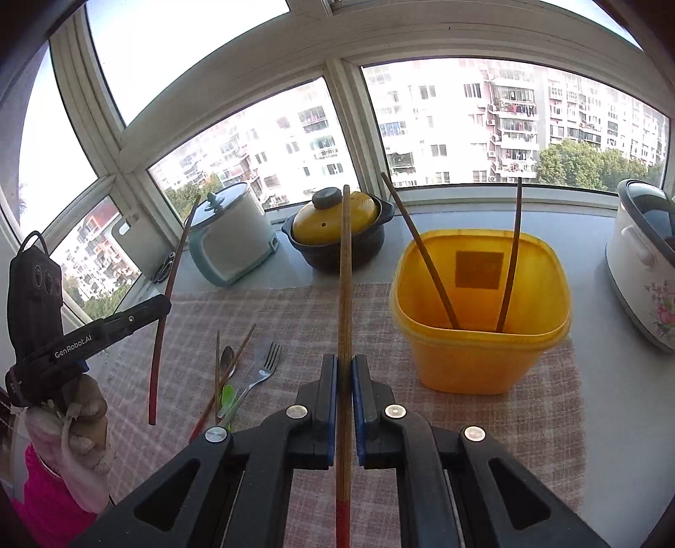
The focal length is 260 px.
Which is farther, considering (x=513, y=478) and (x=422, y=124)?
(x=422, y=124)

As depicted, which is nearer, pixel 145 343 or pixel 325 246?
pixel 325 246

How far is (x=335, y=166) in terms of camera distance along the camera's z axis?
52.7 cm

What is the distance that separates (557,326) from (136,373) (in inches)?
27.23

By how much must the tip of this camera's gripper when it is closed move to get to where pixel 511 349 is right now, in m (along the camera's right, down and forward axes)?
(0.109, -0.001, 0.009)

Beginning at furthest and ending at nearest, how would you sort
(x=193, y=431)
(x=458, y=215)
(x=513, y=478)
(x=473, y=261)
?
(x=458, y=215) > (x=193, y=431) > (x=473, y=261) > (x=513, y=478)

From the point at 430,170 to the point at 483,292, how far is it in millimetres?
349

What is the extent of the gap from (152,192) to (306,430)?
0.893 metres

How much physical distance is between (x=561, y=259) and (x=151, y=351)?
826mm

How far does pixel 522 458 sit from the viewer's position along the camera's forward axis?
0.571ft

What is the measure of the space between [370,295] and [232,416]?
0.872ft

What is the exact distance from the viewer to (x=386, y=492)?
20.3cm

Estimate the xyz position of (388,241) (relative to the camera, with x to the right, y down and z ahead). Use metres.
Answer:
(0.089, -0.095, 0.463)

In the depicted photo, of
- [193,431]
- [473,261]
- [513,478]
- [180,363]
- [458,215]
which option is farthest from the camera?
[458,215]

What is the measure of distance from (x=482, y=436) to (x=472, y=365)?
13.3 cm

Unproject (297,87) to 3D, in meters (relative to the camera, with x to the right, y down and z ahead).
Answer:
(-0.084, -0.408, 0.388)

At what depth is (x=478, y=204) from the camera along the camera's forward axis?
46.6 centimetres

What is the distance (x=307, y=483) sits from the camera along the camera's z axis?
0.750ft

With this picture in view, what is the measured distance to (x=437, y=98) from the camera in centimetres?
35.8

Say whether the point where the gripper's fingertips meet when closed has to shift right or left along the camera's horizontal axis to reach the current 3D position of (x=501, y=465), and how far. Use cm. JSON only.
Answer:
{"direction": "right", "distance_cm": 4.5}

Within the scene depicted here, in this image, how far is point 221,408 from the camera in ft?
1.049

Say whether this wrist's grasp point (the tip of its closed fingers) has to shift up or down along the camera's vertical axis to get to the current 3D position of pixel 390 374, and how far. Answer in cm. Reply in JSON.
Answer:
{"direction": "down", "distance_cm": 6.0}

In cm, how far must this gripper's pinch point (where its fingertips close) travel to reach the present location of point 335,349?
21.5

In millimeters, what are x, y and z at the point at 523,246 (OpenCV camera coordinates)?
(169, -43, 193)

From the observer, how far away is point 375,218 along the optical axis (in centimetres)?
39.8

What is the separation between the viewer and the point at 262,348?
0.377 m
